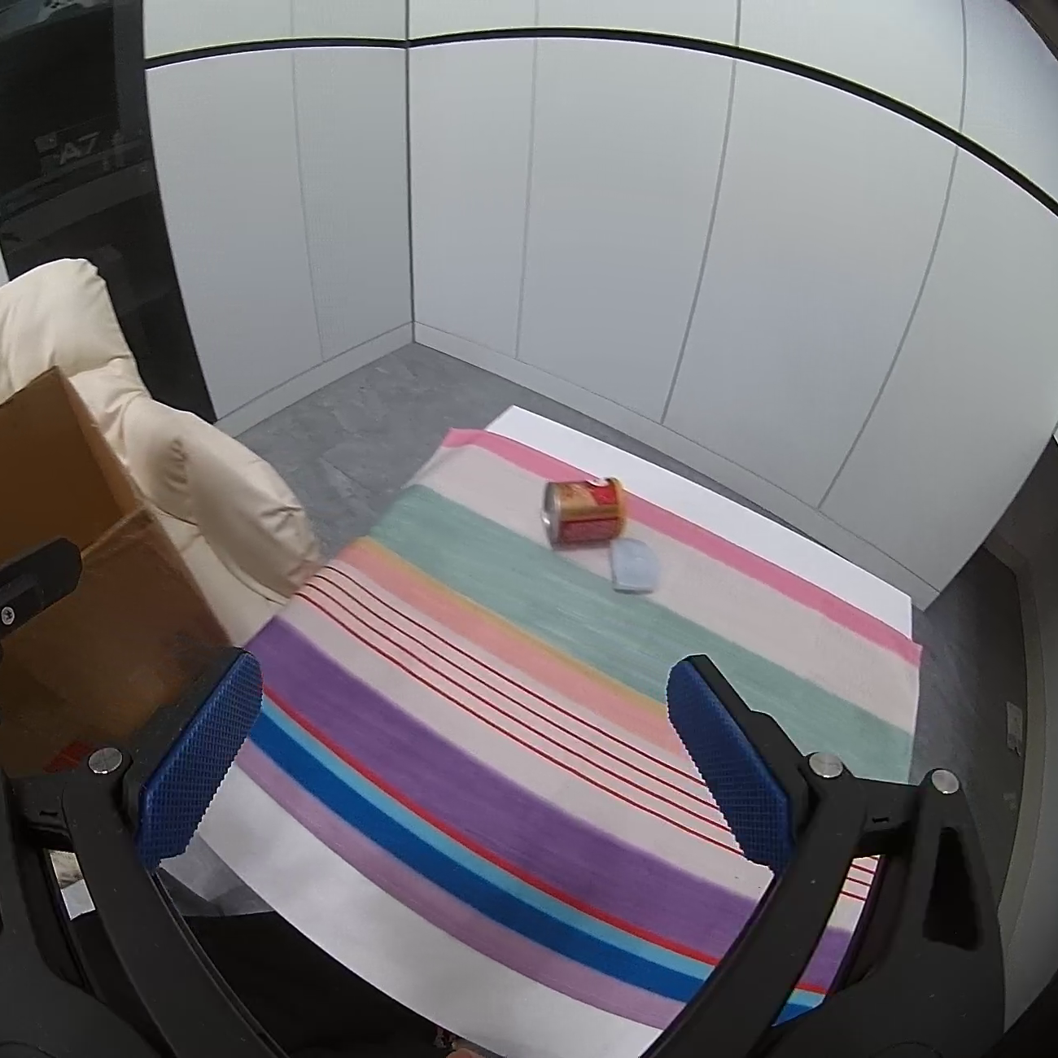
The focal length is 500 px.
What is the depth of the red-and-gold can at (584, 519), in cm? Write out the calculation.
Actual size ~ 5.3 cm
Edge pixels: (581, 481), (586, 543)
Size in pixels = sqrt((586 - 581)**2 + (543 - 481)**2) = 62 px
Depth = focal length * actual size / size in pixels = 500 * 5.3 / 62 = 42.7 cm
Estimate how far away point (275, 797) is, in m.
0.281
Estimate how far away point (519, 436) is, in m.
0.549
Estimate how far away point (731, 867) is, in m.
0.239
